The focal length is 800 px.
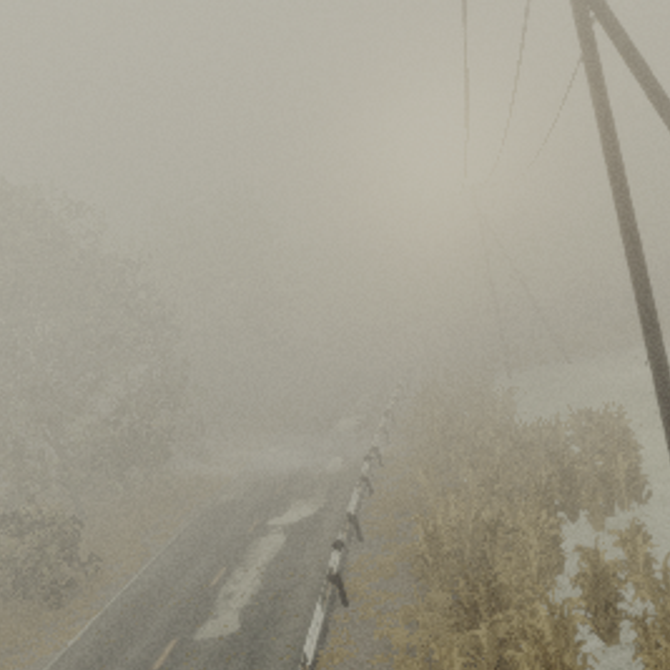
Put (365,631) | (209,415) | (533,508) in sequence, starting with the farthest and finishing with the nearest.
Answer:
(209,415), (533,508), (365,631)

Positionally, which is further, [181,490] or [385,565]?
[181,490]

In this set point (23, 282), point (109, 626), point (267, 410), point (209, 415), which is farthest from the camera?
point (267, 410)

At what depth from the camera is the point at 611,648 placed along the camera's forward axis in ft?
47.7

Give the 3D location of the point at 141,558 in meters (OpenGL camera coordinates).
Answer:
(-7.15, -8.27, -28.84)

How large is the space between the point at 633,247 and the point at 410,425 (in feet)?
101

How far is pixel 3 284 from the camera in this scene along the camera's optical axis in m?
34.0

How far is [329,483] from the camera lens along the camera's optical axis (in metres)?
32.4

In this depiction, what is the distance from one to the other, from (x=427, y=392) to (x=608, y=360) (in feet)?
43.4

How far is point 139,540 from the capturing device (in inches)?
1228

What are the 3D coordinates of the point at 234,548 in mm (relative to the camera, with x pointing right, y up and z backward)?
(-3353, -7077, -25948)

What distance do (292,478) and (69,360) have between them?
12.1 metres

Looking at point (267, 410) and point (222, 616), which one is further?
point (267, 410)

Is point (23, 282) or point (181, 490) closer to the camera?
point (23, 282)

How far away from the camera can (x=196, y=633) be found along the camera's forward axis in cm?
1906
